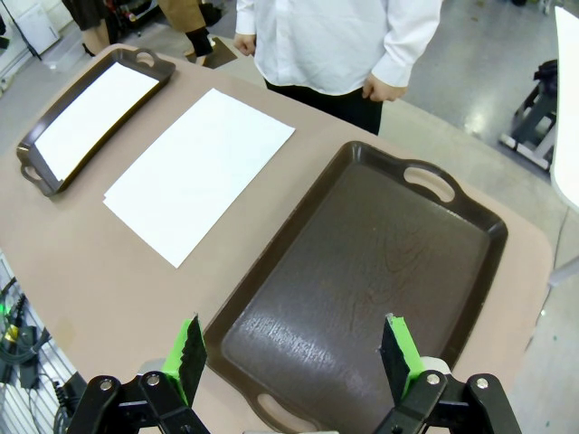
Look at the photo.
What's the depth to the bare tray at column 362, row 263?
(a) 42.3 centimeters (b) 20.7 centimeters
a
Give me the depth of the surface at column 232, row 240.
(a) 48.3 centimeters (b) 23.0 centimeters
a
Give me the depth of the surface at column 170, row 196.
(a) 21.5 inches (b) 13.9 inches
a
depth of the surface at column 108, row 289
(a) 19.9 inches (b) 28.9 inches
a
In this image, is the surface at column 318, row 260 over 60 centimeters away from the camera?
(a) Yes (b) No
b
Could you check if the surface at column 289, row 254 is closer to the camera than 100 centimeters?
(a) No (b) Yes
b
